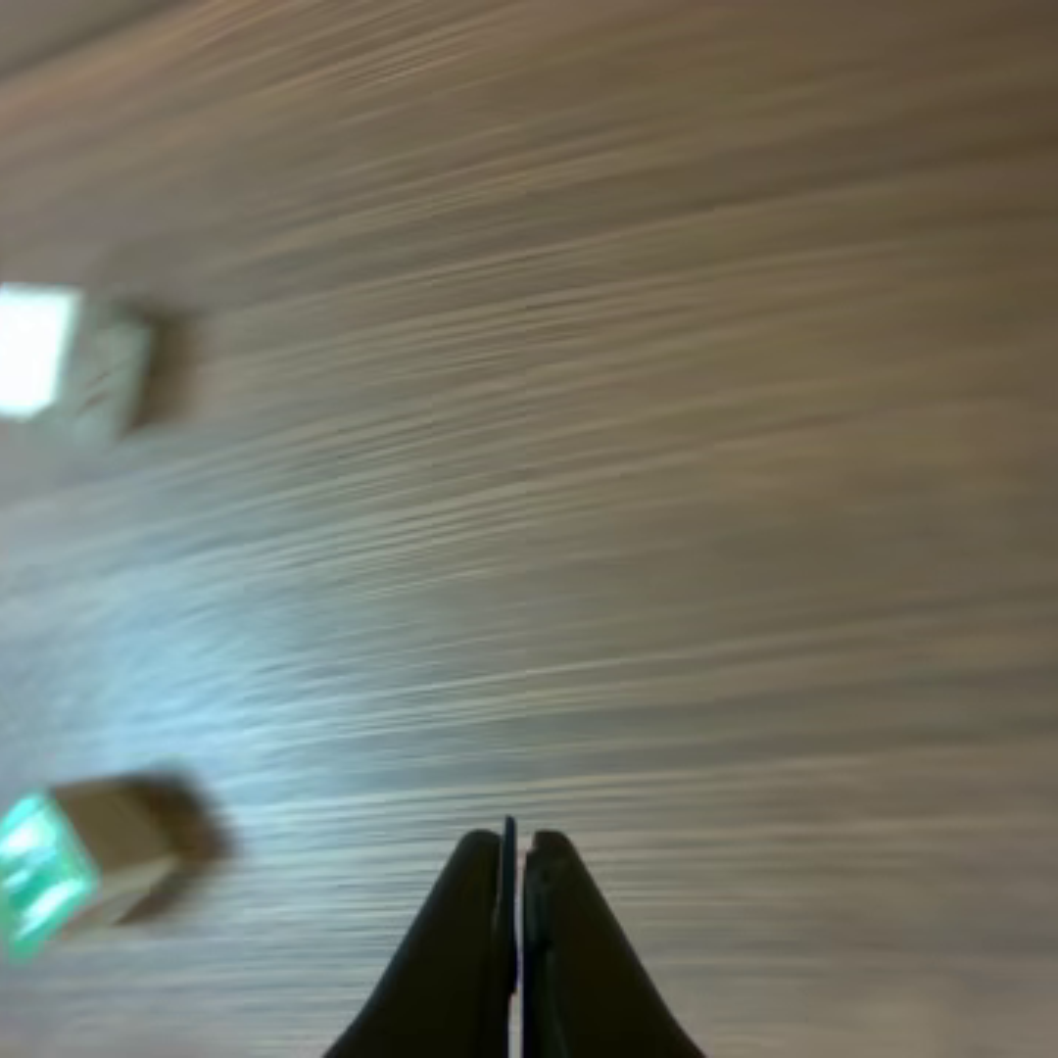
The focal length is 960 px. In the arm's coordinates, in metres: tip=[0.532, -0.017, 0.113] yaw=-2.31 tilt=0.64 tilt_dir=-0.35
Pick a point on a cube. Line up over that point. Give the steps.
Cube: at (72, 862)
Where the gripper would land: (667, 769)
Error right in the image ≈ -0.133 m
Error up in the image ≈ -0.023 m
Image right, in the arm's axes = (cos(yaw), sin(yaw)) = (cos(-2.31), sin(-2.31)) = (-0.674, -0.739)
Image up, in the arm's axes = (-sin(yaw), cos(yaw)) = (0.739, -0.674)
Move = error right × image right + error up × image up = -0.133 × (-0.674, -0.739) + (-0.023) × (0.739, -0.674) = (0.073, 0.114) m
New position = tip + move = (0.532, -0.017) + (0.073, 0.114) = (0.605, 0.097) m
Distance to move = √(0.073² + 0.114²) = 0.135 m
Lined up before the move (within 0.02 m)? 0.135 ≥ 0.02, so no
